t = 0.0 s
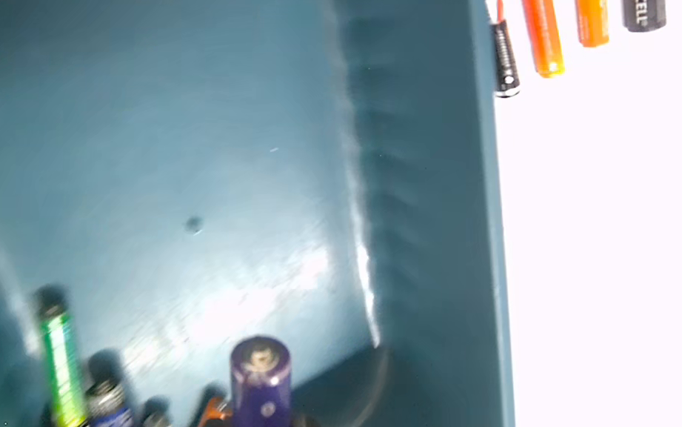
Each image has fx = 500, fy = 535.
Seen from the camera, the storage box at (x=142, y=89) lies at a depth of 0.157 metres.
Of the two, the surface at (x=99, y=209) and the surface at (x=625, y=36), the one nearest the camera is the surface at (x=99, y=209).
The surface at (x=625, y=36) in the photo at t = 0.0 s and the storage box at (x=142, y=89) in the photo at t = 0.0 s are 0.214 metres apart.
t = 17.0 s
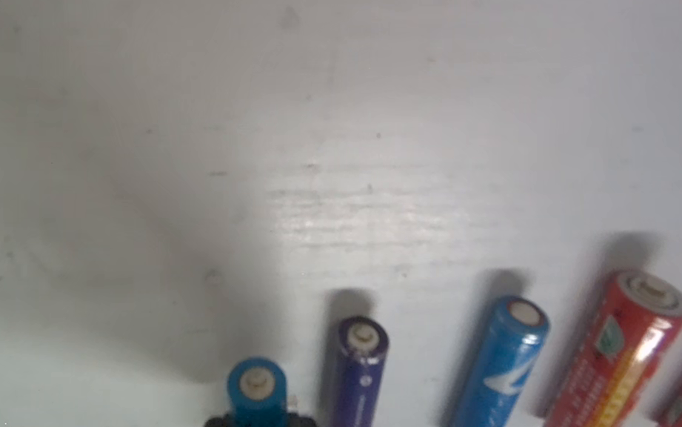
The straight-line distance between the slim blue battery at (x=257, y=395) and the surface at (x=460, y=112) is 0.054 metres.
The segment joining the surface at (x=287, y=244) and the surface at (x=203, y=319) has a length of 0.022 metres.
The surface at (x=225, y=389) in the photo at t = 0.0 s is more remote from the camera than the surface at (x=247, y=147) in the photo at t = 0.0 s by 0.029 metres.
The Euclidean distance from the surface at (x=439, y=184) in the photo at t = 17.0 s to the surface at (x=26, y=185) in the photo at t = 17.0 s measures 0.068 metres.
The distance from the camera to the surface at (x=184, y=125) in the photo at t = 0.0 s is 0.167 metres.
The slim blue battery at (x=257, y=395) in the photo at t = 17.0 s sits 0.082 metres from the camera.
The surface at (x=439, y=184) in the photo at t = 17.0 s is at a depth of 0.091 metres.
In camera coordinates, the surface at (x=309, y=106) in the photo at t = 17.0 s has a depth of 0.076 metres.
